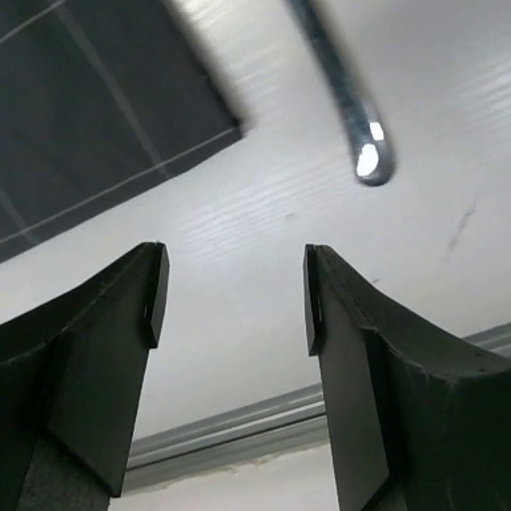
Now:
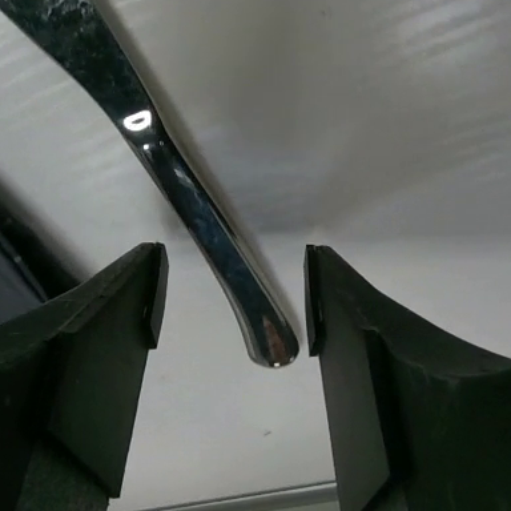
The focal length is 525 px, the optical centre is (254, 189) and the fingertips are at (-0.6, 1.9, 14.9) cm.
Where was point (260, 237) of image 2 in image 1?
[362, 56]
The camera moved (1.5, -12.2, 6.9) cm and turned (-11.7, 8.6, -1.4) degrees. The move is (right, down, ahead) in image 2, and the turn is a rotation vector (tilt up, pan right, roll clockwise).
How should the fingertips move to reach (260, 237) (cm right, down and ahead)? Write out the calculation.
In image 1: (362, 56)
Lens distortion: small
Without the rotation = (362, 56) rotated by (11.7, -8.6, 1.4) degrees = (291, -60)
Shift in y = -60 - 237 = -297 px
Pixels from centre = -60 - 189 = -249 px
Depth = (focal length · move down - pixels from centre · move ahead) / shift = (525 · (-12.2) - (-249) · 6.9) / (-297) = (-6405 - (-1718.1)) / (-297) = -4686.9 / (-297) = 15.8 cm
Right of the camera = (x - centre x) · depth / focal length = (260 - 254) · 15.8 / 525 = 0.2 cm
Down from the camera = (y - centre y) · depth / focal length = (237 - 189) · 15.8 / 525 = 1.4 cm
Offset = (right, down, depth) - fingertips = (0.2, 1.4, 15.8) - (-0.6, 1.9, 14.9) = (0.8, -0.5, 0.9) cm
Between the fingers? maybe
